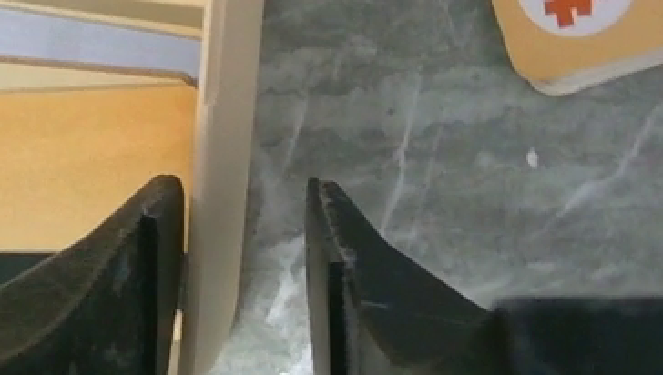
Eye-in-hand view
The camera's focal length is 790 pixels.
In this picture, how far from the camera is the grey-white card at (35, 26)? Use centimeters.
16.3 centimeters
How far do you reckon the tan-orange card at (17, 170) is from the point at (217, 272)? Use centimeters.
5.3 centimeters
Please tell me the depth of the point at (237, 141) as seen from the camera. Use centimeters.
15.3 centimeters
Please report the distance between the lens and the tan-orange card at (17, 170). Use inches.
6.6 inches
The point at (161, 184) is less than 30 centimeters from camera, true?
yes
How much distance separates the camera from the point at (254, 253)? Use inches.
7.1 inches
